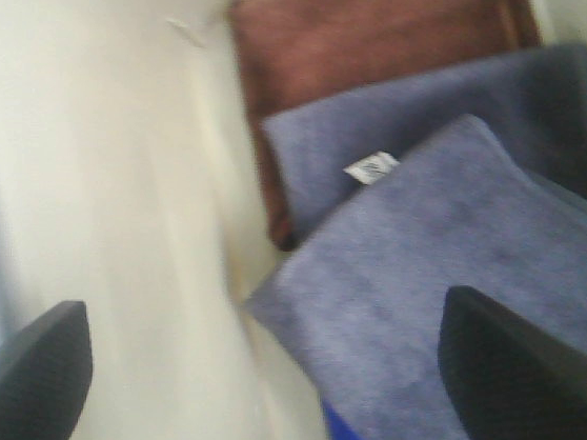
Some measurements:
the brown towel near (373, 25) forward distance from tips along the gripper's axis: 21.5 centimetres
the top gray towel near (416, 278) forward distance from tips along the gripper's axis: 11.7 centimetres
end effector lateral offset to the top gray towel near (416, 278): 7.7 centimetres to the right
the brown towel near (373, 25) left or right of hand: right
